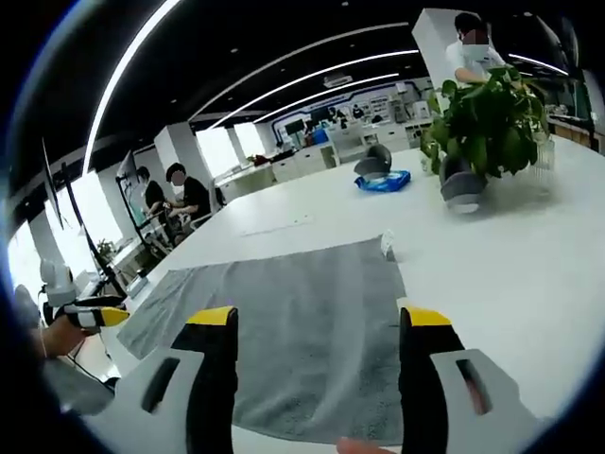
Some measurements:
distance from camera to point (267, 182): 365 centimeters.
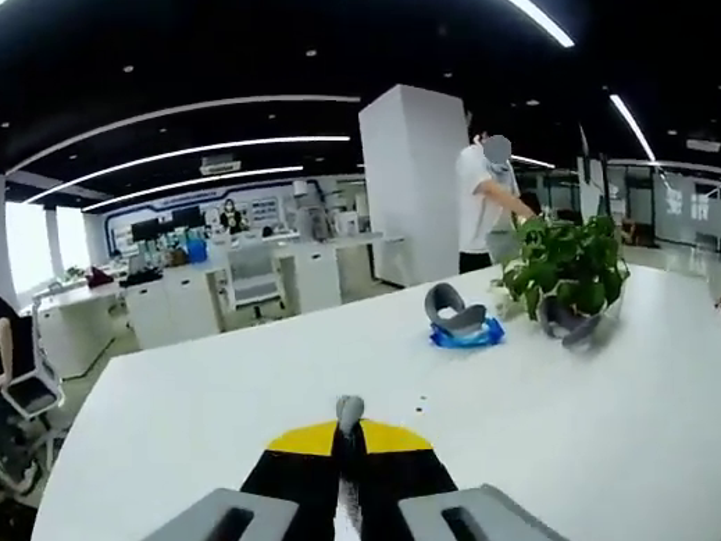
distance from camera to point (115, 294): 191 centimeters.
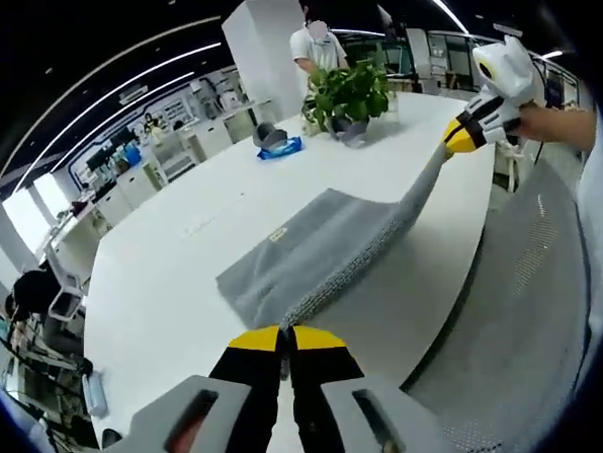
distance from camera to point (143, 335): 31 centimeters.
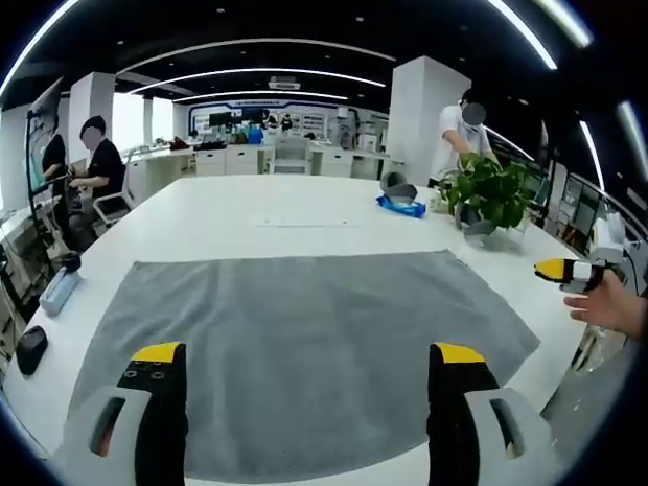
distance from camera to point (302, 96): 556 centimeters.
